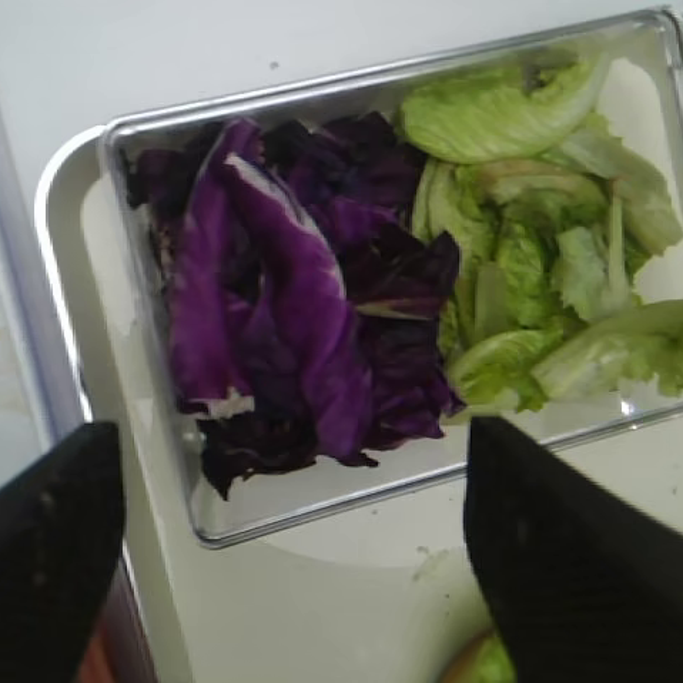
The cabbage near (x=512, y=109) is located 17.8cm from the end effector's fingertips.
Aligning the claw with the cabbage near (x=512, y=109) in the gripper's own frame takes 7.9cm to the right and 4.5cm up.
